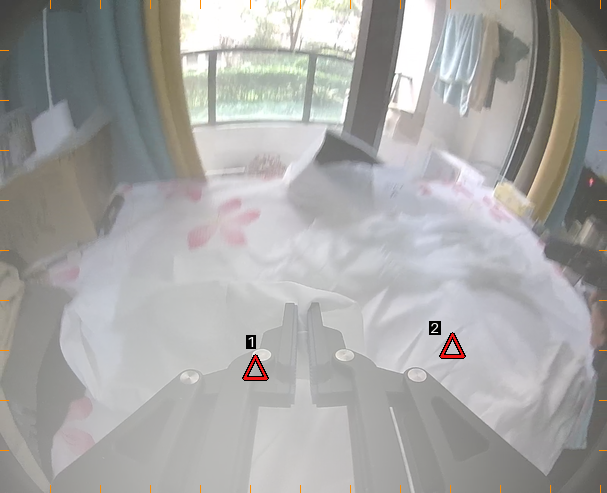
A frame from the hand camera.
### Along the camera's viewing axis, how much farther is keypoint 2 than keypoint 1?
About 11.2 cm.

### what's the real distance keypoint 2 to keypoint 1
About 20.7 cm.

